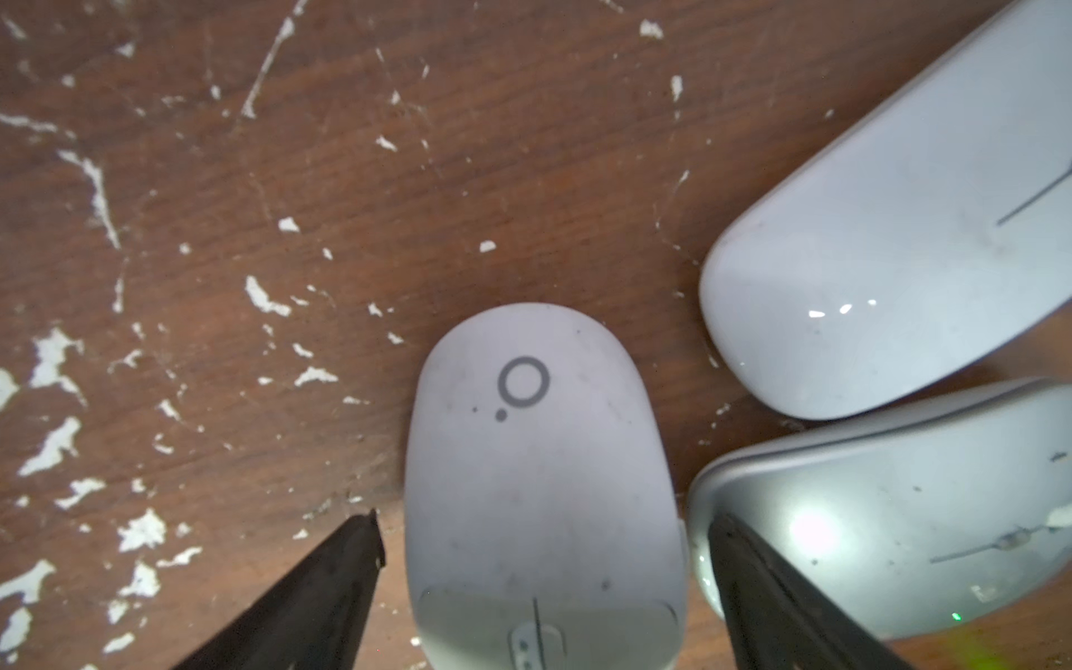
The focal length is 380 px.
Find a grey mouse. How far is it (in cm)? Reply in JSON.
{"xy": [894, 511], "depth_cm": 9.3}
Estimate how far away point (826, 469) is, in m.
0.093
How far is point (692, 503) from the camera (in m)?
0.104
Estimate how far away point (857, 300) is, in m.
0.085
